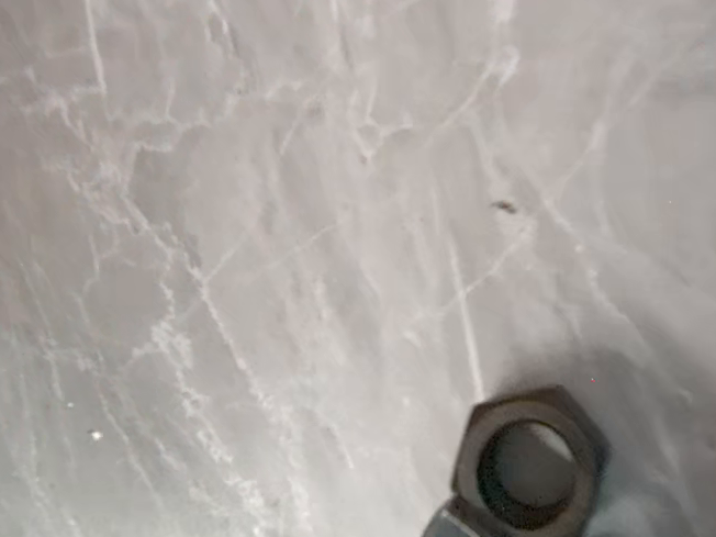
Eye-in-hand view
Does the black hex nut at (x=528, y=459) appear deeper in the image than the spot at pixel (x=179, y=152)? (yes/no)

no

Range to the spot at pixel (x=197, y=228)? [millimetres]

I'd estimate 155 mm.

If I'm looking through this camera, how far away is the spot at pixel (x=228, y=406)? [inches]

The camera is 5.9 in from the spot at pixel (x=228, y=406).

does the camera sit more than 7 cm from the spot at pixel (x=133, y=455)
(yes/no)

yes

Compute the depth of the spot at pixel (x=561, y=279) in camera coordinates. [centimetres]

I'd estimate 12.6 cm.

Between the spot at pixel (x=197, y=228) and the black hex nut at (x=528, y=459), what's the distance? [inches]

My estimate is 3.0 in.

